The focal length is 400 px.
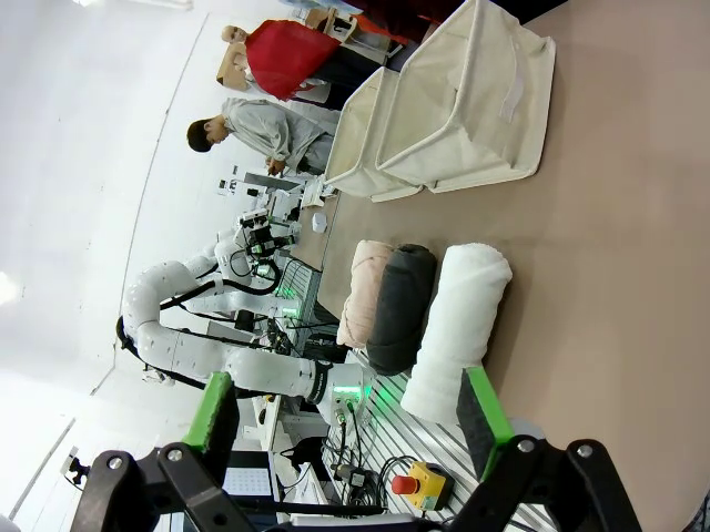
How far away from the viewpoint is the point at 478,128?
42.1 cm

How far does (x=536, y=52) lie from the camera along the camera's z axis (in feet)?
1.48

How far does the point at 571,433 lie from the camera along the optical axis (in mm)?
321

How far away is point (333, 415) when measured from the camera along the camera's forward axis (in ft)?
3.58

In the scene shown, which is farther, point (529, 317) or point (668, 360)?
point (529, 317)

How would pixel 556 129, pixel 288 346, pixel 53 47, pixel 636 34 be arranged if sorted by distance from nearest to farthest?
1. pixel 636 34
2. pixel 556 129
3. pixel 288 346
4. pixel 53 47

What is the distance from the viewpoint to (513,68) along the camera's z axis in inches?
16.84

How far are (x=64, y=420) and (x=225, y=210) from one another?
3171 mm

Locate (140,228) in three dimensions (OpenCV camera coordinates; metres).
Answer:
(-2.718, -0.570, 4.569)

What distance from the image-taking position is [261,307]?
2279 millimetres

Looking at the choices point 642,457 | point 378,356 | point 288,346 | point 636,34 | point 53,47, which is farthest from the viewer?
point 53,47

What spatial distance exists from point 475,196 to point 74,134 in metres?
5.32

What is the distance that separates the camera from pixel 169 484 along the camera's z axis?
0.09 m

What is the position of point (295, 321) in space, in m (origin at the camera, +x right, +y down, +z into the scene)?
(-0.326, 0.258, 2.147)

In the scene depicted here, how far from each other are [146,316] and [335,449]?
66.7 centimetres

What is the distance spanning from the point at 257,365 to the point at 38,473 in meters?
3.20

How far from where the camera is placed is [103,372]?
4.26 meters

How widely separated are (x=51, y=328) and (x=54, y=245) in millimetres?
1082

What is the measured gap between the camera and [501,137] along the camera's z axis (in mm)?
438

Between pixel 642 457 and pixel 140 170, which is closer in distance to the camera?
pixel 642 457

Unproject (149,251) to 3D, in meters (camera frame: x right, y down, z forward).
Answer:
(-2.624, -0.293, 4.658)

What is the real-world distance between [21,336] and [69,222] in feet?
5.58

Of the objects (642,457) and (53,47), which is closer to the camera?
(642,457)
